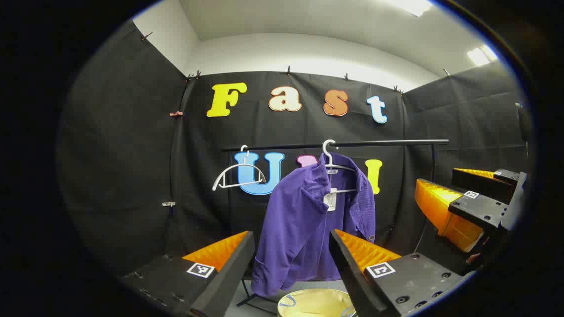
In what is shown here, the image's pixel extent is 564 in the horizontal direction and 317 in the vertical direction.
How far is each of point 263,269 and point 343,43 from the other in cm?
237.0

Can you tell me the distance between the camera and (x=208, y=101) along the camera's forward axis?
41.65 inches

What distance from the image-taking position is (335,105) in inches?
41.71

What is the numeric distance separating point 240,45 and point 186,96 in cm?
89.4

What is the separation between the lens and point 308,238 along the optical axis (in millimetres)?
479

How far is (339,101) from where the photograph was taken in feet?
3.47

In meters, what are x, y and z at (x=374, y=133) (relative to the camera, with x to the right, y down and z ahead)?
(0.683, -0.207, 1.016)

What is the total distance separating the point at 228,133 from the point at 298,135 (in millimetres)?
482

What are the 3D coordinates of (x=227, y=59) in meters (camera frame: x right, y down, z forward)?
(-0.556, -1.099, 1.220)

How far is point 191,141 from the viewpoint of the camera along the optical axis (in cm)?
103.9

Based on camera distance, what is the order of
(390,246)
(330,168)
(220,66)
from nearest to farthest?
(330,168), (390,246), (220,66)

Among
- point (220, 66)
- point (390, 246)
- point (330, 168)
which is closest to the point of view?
point (330, 168)

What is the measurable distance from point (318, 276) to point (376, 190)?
0.80 m

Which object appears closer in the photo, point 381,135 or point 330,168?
point 330,168

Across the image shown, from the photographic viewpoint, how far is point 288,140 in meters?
1.05

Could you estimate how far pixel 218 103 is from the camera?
3.468 ft

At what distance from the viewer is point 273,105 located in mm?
1067

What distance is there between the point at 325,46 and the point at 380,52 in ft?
2.45

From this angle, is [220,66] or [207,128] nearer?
[207,128]

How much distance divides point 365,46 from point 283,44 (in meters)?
1.05

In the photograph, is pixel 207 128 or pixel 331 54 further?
pixel 331 54

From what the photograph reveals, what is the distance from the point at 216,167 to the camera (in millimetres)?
1046

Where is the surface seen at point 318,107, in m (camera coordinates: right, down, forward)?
(0.261, -0.418, 1.069)
